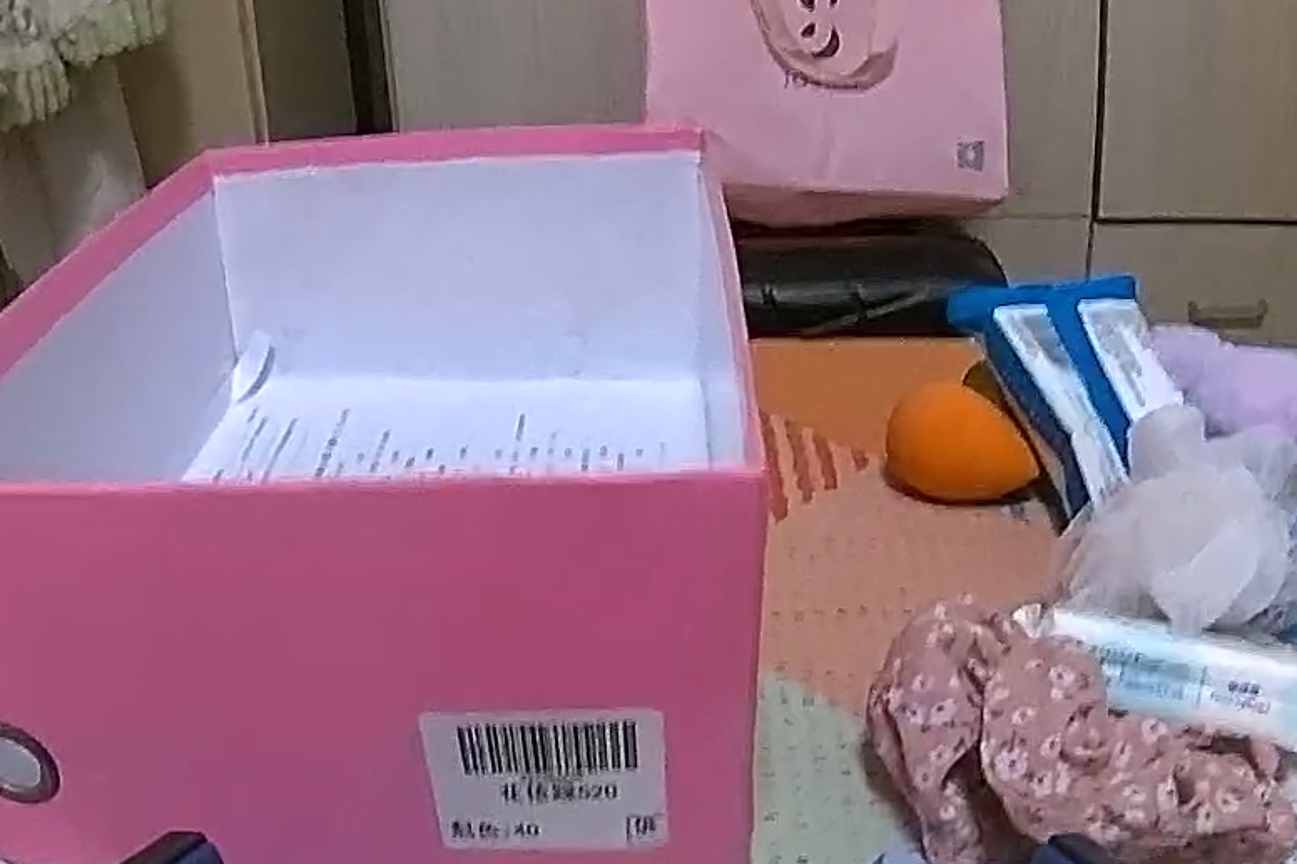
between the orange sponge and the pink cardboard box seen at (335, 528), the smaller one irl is the orange sponge.
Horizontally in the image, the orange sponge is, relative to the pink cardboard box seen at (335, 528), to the right.
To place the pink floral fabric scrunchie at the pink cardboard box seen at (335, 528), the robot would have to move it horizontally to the left in the image.
